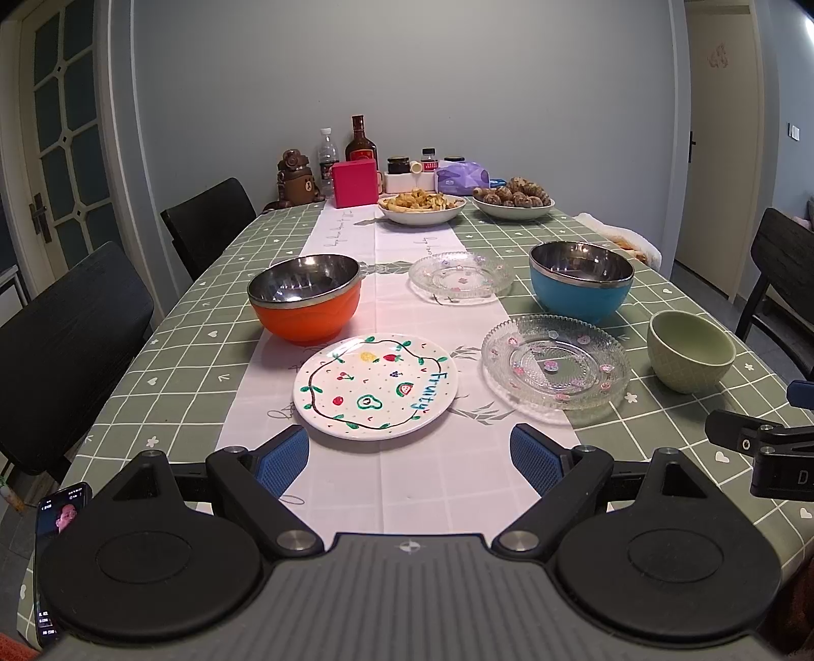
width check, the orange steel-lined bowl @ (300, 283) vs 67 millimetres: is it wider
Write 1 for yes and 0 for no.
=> 1
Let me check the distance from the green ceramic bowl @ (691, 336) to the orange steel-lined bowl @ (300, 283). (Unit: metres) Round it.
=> 0.45 metres
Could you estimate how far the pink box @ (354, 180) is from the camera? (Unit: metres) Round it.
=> 0.95 metres
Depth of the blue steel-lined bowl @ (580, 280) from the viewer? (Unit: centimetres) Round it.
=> 36 centimetres
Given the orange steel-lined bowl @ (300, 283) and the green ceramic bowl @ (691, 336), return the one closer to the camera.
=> the green ceramic bowl
